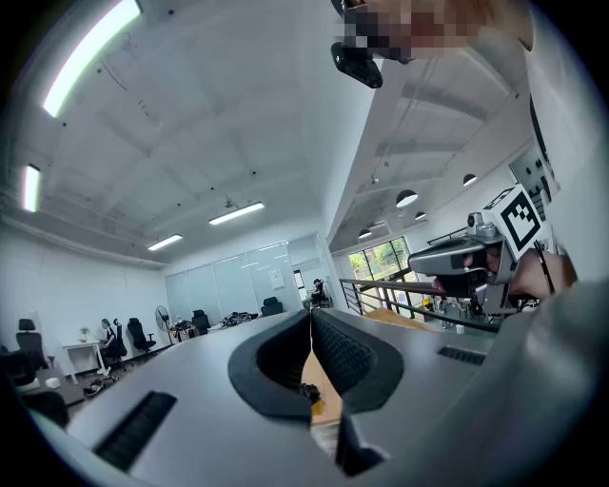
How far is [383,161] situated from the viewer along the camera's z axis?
3276 mm

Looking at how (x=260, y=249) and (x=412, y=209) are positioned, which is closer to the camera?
(x=260, y=249)

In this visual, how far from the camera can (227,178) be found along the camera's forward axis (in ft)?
9.144

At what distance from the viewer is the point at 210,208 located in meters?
3.345

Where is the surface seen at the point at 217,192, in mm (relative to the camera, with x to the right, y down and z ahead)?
(-2126, -1193, 3039)

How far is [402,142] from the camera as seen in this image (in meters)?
2.743

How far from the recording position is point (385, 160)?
3174mm

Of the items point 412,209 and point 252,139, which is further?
point 412,209

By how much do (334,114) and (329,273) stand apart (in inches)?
127.89

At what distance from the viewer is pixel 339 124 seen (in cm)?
118.0

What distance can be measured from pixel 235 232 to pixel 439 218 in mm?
10253

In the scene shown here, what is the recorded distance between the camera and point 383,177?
4.074m

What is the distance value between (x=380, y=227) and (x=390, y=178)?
270.1 cm

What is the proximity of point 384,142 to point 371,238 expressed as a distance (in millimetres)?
4713

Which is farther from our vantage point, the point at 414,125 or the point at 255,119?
the point at 414,125

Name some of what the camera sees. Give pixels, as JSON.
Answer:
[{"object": "umbrella", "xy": [306, 391]}]

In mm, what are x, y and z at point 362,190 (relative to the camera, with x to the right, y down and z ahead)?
(1852, -1710, 4443)

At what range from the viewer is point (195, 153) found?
1930 mm
